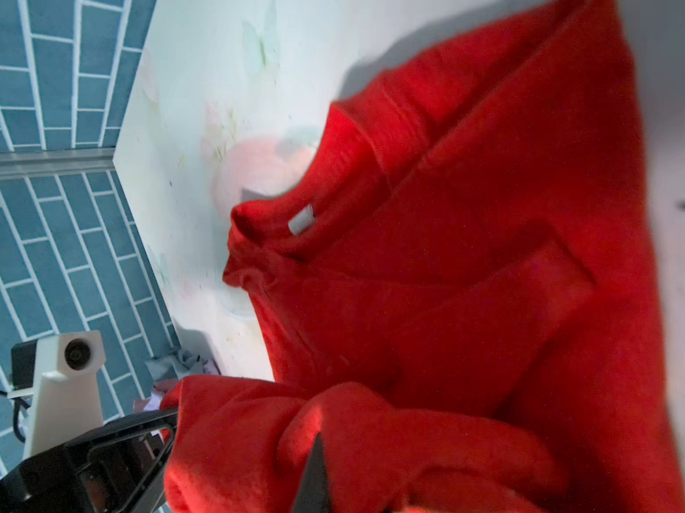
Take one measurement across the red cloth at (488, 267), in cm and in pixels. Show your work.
Actual span ≈ 28.5 cm
Opposite edges: (224, 277), (653, 261)
Span in the image = √((653 - 224)² + (277 - 261)²) = 429 px
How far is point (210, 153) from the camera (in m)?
0.289
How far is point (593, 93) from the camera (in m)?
0.090
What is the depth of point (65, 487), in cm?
15.5
